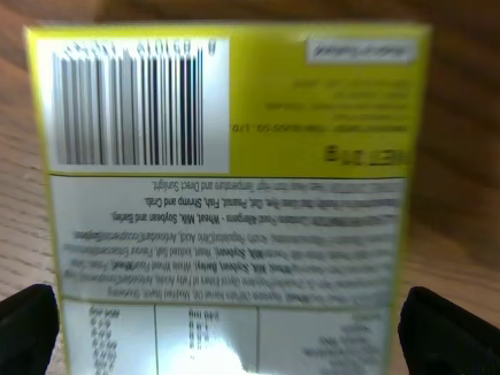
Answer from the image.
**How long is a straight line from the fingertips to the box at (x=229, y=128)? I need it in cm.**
roughly 5 cm

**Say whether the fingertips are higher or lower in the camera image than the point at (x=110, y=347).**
higher

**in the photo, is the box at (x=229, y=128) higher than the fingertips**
yes

